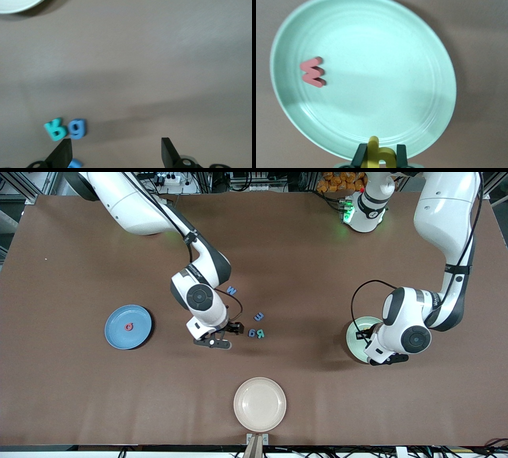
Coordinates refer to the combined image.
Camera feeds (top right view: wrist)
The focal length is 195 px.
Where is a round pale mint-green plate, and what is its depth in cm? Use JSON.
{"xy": [397, 66], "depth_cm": 21.0}
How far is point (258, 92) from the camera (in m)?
0.26
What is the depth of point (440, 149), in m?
0.26
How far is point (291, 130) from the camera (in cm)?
28.3
